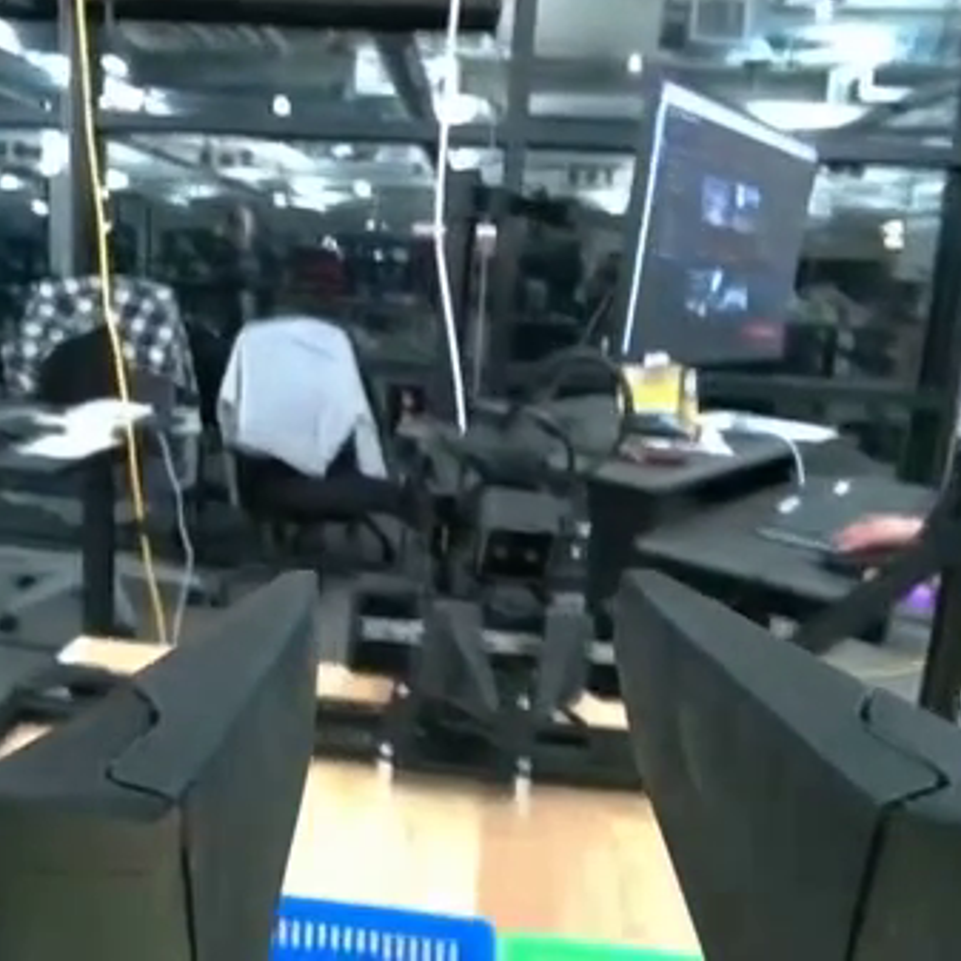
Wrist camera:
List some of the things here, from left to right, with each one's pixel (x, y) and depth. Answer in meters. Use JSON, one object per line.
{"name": "plaid shirt", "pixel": [146, 315], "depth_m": 3.204}
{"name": "office chair", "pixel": [283, 503], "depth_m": 3.289}
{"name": "computer monitor", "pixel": [717, 218], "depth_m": 1.612}

